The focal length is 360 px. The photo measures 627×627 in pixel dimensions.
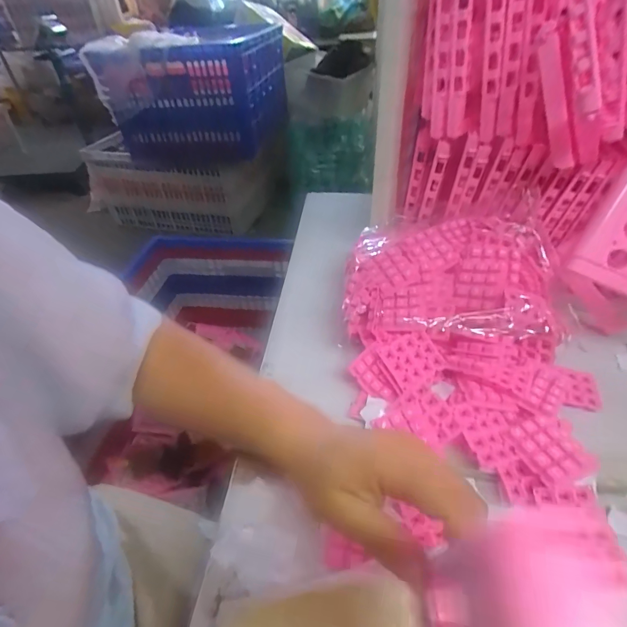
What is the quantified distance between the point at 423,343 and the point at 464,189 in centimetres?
23.3

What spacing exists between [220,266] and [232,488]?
3.166ft

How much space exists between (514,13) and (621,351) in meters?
0.397

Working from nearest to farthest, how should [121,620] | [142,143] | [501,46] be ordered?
[121,620] < [501,46] < [142,143]

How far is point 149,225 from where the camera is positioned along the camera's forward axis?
205.8 cm

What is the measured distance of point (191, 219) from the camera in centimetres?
197.8

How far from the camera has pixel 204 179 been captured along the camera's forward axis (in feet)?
5.802

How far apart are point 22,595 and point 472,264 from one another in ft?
1.498

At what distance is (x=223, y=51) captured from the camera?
143.5cm

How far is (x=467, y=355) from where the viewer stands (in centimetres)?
37.5

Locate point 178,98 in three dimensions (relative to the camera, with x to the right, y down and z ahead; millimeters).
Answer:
(-535, -849, 1430)

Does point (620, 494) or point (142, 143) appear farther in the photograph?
point (142, 143)

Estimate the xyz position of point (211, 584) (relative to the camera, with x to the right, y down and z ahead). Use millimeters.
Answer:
(-81, 214, 286)

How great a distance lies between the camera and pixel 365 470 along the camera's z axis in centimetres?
20.4

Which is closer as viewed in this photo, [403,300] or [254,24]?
[403,300]

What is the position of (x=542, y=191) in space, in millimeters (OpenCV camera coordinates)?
(286, -152, 453)

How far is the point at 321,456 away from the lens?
235 mm

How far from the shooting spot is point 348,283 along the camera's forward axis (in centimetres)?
43.9

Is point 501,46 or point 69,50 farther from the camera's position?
point 69,50

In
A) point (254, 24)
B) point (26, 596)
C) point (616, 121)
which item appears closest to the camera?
point (26, 596)

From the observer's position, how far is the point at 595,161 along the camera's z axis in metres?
0.408

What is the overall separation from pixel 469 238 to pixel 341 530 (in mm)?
391

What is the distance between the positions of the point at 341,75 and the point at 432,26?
5.298ft
